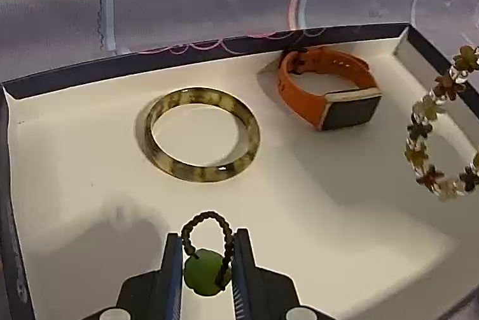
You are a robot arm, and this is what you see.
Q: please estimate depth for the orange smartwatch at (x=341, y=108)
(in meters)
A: I'd say 0.215 meters.
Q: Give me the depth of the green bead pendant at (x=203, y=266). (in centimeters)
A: It's about 12.3 centimeters away.
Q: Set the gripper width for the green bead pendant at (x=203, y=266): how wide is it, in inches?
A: Looks like 0.6 inches.
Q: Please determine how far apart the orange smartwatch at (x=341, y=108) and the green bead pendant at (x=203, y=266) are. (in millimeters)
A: Roughly 136 millimeters.
